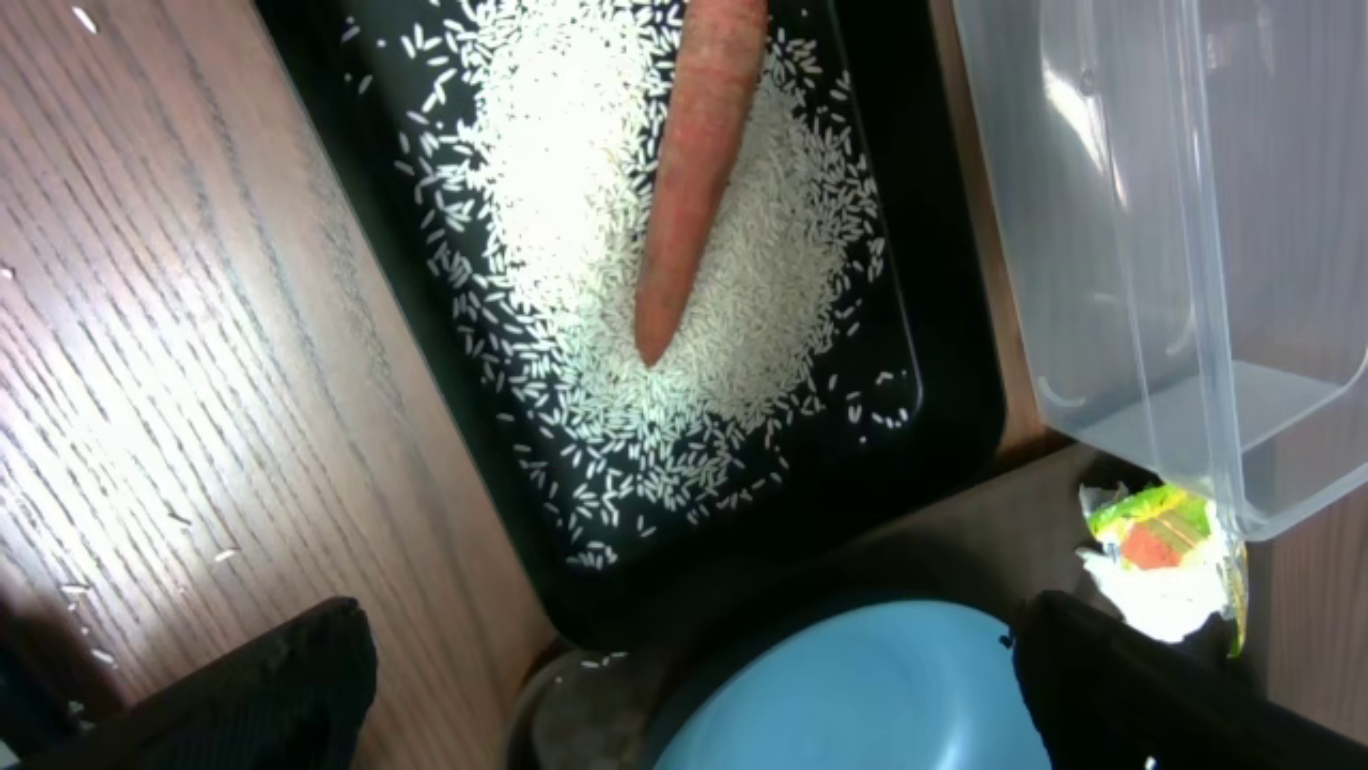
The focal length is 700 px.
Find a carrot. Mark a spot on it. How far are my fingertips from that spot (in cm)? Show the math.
Where the fingertips would meet: pixel (682, 632), depth ~ 9.5 cm
Carrot: pixel (719, 60), depth ~ 21.5 cm
Forward = object depth - fingertip depth = 21.5 - 9.5 = 12.0 cm
Right of the fingertips ~ 1.0 cm
Down from the fingertips ~ -13.5 cm
Total distance = sqrt(forward**2 + right**2 + down**2) = sqrt(12.0**2 + 1.0**2 + (-13.5)**2) = 18.1 cm
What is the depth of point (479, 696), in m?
0.275
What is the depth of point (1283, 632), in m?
0.434
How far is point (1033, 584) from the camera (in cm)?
35.1
